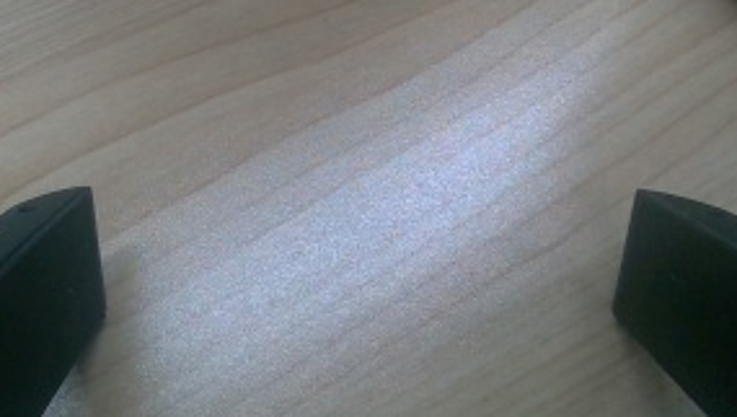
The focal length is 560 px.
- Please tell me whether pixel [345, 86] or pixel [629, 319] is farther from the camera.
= pixel [345, 86]
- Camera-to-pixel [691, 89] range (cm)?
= 17.3
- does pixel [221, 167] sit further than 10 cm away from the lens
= Yes
